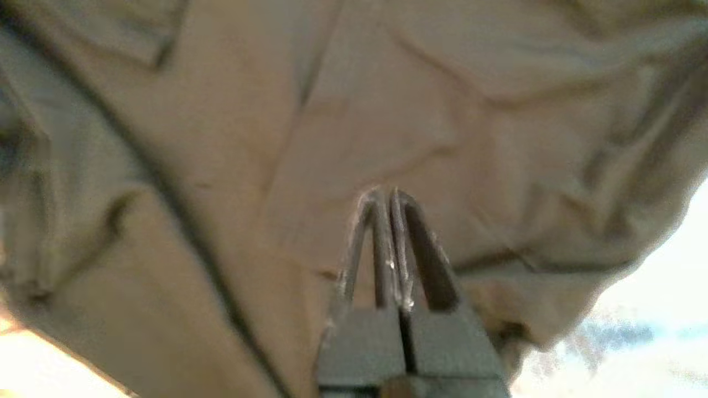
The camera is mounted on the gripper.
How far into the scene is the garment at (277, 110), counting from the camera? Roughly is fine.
About 20 cm
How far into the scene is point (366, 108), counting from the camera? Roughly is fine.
About 18 cm
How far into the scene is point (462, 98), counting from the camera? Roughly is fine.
About 18 cm
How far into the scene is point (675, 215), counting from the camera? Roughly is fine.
About 17 cm
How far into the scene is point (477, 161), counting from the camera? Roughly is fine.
About 18 cm
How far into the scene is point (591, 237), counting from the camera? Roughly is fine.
About 18 cm
